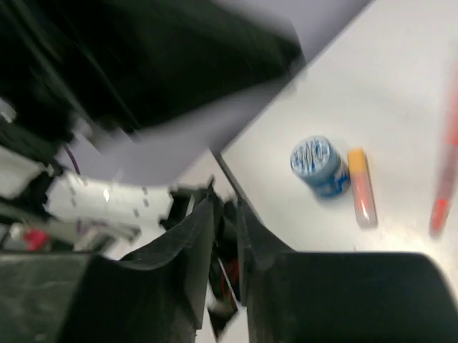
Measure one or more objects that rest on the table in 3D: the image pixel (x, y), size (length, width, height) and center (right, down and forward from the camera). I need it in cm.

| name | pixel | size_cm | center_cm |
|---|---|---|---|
| orange capped tube | [364, 207] | [11.6, 2.5, 1.7] | [18.3, 2.1, 38.2] |
| blue round container | [314, 160] | [6.4, 6.1, 6.9] | [13.7, -0.2, 40.7] |

